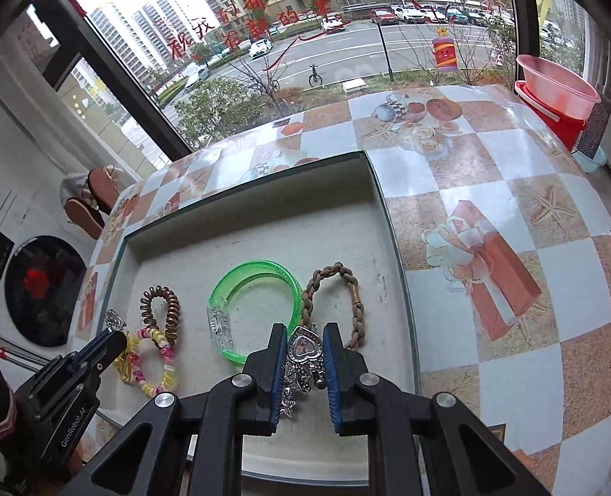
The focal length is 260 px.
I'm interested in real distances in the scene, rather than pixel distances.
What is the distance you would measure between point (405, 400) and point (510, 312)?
0.360ft

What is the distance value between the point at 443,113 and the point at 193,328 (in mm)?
327

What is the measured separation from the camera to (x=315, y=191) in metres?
0.203

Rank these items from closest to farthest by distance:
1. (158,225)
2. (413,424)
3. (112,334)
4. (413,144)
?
(413,424) < (112,334) < (413,144) < (158,225)

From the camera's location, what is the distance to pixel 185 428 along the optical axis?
5.7cm

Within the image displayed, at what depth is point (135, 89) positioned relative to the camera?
773mm

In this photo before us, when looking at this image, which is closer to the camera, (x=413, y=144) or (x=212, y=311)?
(x=212, y=311)

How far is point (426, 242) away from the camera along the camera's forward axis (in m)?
0.164

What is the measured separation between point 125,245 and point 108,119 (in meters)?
4.006

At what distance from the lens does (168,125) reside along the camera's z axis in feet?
3.252

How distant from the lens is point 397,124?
0.240m

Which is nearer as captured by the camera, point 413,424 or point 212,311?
point 413,424

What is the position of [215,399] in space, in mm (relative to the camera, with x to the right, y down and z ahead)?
(-27, 45, 62)

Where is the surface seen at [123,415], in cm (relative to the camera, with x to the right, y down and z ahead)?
(-18.6, 16.4, 16.5)

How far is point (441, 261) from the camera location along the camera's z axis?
0.153 metres

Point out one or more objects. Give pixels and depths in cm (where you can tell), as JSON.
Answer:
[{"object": "red bucket", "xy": [559, 118]}, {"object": "silver heart pendant chain", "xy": [306, 350]}, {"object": "tray", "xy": [269, 217], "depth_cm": 22.0}, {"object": "green bangle", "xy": [254, 308]}]

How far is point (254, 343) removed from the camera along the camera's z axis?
0.165 metres

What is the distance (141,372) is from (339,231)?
0.222 metres
